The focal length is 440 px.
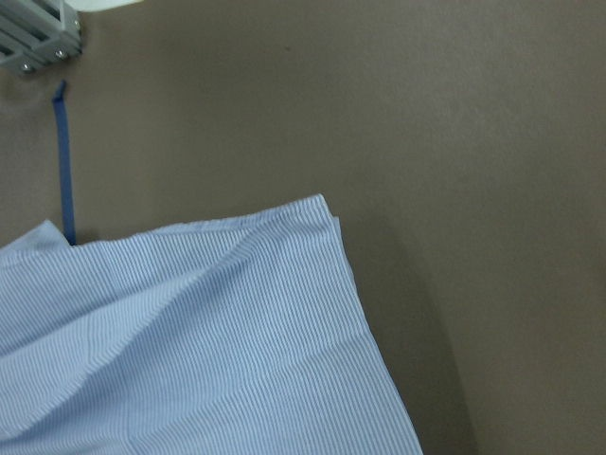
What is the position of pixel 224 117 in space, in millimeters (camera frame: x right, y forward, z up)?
(-55, 302, 75)

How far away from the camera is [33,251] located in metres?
0.317

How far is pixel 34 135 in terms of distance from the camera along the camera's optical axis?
343 millimetres

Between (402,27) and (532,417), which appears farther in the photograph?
(402,27)

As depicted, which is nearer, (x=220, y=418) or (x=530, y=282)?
(x=530, y=282)

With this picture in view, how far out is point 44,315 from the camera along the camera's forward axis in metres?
0.307

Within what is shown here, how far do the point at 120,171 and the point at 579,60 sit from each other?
30.2 centimetres

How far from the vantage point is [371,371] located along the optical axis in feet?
0.767

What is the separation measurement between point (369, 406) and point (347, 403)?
0.012 m

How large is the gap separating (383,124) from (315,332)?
0.132 metres

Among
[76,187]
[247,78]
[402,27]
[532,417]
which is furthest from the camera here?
[76,187]

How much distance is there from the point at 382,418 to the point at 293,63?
22.5cm

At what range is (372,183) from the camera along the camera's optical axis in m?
0.267

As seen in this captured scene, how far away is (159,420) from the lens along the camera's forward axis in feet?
0.894

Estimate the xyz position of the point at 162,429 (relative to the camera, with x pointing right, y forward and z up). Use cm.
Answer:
(-8.8, 27.1, -12.6)

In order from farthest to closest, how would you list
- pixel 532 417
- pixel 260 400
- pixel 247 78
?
1. pixel 247 78
2. pixel 260 400
3. pixel 532 417

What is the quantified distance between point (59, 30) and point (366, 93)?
0.740 feet

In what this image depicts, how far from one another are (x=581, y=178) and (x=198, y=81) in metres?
0.250

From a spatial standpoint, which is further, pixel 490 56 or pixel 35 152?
pixel 35 152

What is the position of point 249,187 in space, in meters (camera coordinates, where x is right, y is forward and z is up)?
(-0.036, 0.288, 0.026)

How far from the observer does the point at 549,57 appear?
0.827 ft

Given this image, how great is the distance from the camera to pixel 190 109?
1.016 feet

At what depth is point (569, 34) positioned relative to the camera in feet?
0.824
